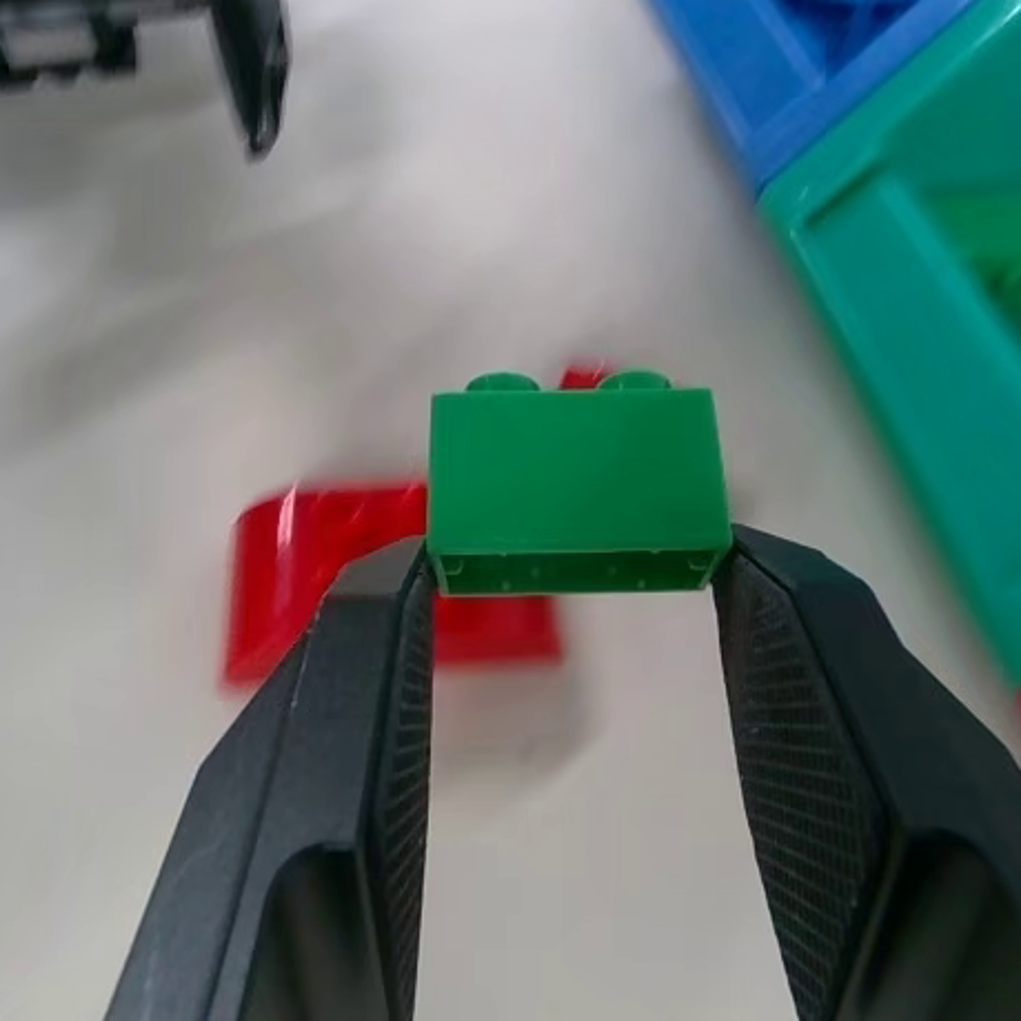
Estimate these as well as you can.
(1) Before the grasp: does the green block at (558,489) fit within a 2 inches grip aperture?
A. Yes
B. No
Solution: A
